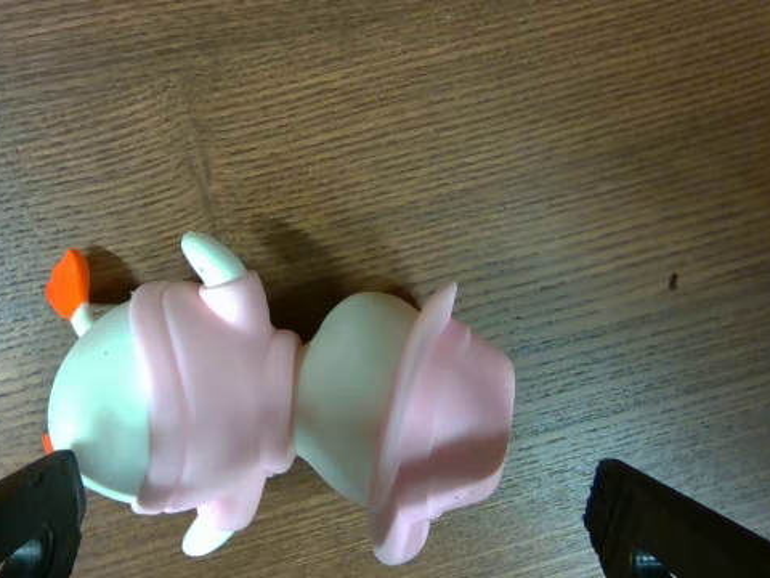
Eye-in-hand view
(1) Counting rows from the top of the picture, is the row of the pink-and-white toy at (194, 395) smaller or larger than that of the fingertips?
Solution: The row number is smaller for the pink-and-white toy at (194, 395).
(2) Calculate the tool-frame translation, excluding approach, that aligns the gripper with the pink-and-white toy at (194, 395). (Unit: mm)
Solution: 31 mm left and 6 mm up, then it's aligned.
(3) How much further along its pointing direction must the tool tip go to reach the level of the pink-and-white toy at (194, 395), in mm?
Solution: Looks like 17 mm.
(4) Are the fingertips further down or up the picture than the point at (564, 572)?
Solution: In the picture, the fingertips appear further up.
